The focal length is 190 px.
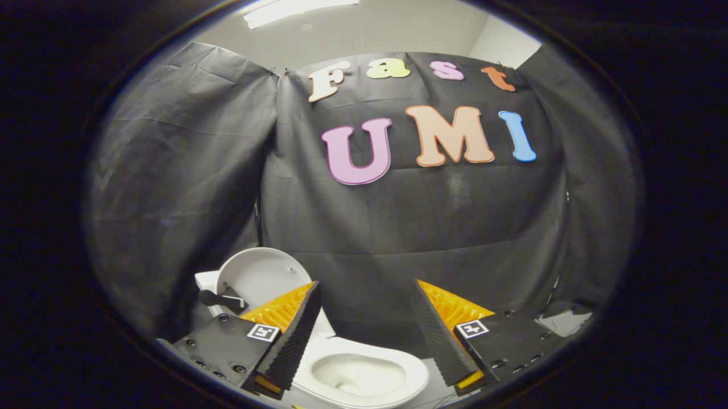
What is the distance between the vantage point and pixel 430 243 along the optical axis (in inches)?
25.94

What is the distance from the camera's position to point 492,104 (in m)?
0.593

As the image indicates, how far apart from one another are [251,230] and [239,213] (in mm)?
105

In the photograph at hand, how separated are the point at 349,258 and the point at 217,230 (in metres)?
0.567

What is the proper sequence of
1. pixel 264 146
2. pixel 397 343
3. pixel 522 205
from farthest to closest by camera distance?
pixel 264 146, pixel 397 343, pixel 522 205

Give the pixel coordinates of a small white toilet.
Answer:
(364, 372)

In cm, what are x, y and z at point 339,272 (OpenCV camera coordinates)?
(-11.8, 28.2, 71.7)

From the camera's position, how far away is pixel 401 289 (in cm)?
66.6

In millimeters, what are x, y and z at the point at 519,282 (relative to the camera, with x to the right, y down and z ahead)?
(670, 358, 564)

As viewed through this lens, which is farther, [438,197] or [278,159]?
[278,159]

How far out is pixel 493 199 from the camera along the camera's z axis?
2.005ft

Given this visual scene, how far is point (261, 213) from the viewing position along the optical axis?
778 mm

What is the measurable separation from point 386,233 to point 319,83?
0.951m

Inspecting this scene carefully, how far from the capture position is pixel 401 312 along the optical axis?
0.657 metres

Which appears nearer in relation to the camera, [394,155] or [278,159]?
[394,155]

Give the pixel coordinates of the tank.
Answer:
(206, 284)

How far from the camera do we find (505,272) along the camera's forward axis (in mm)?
586

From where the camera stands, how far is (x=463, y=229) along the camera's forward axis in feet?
2.082

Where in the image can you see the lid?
(261, 276)

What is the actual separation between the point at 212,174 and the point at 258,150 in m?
0.272
